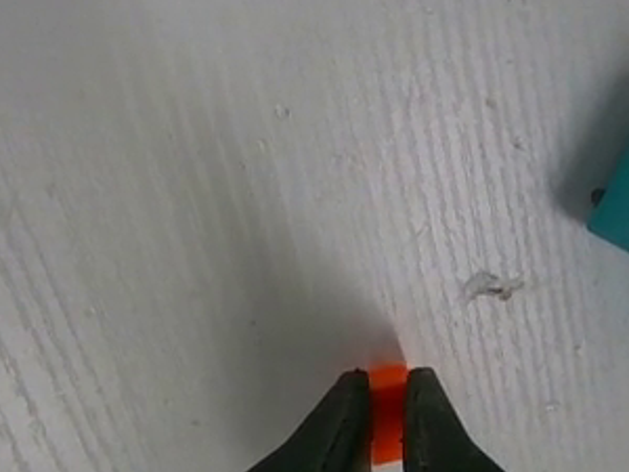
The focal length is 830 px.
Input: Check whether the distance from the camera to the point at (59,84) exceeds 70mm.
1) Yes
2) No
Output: 1) Yes
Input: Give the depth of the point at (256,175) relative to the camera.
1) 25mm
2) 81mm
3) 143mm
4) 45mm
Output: 3) 143mm
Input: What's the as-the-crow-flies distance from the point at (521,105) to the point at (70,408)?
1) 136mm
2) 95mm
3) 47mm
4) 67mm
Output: 2) 95mm
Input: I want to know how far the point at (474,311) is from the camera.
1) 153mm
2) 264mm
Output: 1) 153mm
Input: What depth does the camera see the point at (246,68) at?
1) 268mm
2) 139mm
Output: 2) 139mm
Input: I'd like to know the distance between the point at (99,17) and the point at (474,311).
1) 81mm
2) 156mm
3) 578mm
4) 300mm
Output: 1) 81mm
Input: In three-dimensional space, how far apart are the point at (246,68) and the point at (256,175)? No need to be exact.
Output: 18mm.
